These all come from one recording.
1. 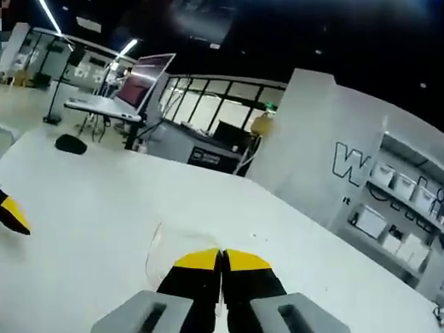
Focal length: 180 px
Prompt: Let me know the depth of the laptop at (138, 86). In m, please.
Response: It's roughly 0.6 meters from the lens.

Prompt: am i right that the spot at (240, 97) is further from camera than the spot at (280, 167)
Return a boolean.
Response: True

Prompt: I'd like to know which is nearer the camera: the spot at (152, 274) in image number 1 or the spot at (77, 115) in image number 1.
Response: I'd say the spot at (152, 274) in image number 1.

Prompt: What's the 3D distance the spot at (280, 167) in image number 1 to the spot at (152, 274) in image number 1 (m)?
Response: Roughly 2.7 meters in a straight line.

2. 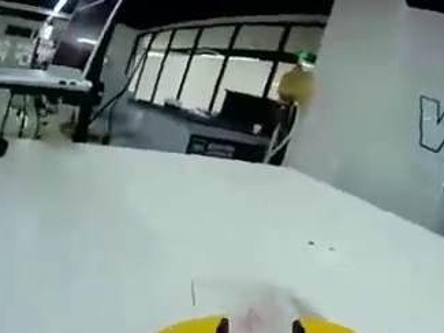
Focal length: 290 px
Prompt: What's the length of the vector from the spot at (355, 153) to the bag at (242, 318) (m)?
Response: They're about 2.6 meters apart.

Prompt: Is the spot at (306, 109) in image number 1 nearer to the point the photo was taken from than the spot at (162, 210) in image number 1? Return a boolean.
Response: False

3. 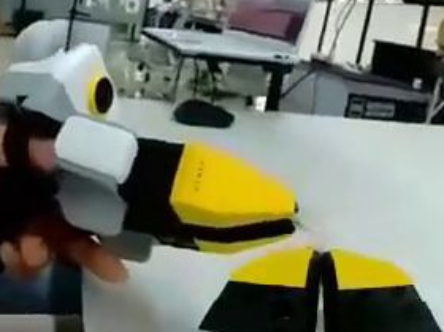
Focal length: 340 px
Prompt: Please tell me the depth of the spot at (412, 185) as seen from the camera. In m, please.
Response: Around 0.4 meters.

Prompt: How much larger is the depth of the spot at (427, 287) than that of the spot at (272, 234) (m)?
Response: The spot at (427, 287) is farther by 0.1 meters.

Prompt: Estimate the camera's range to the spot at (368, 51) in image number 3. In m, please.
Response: Maybe 4.0 meters.

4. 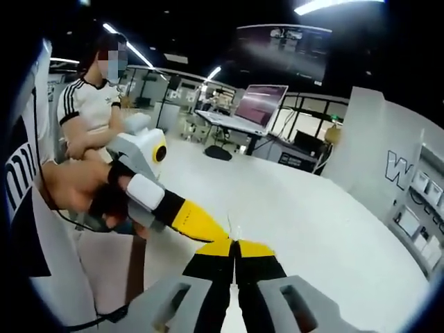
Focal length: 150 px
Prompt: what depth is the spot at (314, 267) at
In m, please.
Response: The depth is 0.2 meters.

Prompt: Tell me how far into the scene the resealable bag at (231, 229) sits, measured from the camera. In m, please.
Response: I'd estimate 0.2 meters.

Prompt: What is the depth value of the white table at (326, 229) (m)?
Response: The camera is 0.3 meters from the white table at (326, 229).

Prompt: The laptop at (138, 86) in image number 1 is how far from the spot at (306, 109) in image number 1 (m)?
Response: About 2.6 meters.

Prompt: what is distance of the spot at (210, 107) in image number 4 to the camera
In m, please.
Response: Somewhere near 4.8 meters.

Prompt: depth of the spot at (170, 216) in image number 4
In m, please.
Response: Its depth is about 0.1 meters.

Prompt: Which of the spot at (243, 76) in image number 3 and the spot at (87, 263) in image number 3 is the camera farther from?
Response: The spot at (243, 76) in image number 3 is farther.

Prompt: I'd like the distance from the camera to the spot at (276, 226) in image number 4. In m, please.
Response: Estimated at 0.3 meters.

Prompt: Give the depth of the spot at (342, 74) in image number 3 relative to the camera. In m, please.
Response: Roughly 2.3 meters.

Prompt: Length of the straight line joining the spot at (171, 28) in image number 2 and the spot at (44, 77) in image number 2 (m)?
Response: roughly 5.6 meters

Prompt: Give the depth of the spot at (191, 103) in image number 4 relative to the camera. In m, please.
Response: It's 4.9 meters away.

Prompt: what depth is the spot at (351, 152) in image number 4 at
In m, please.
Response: That's 2.0 meters.

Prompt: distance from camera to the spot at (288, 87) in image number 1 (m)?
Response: Its depth is about 2.7 meters.

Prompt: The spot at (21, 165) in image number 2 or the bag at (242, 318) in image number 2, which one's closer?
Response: The bag at (242, 318) in image number 2 is nearer.

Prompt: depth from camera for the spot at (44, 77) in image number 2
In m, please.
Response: That's 0.5 meters.

